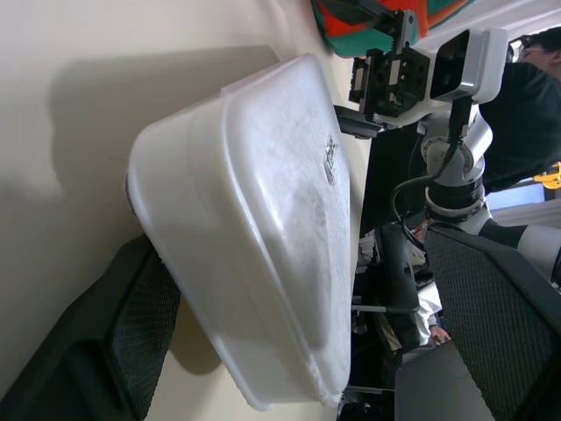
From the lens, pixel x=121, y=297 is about 61mm away.
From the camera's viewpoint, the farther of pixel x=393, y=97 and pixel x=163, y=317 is pixel x=393, y=97.
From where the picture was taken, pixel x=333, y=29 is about 344mm away.
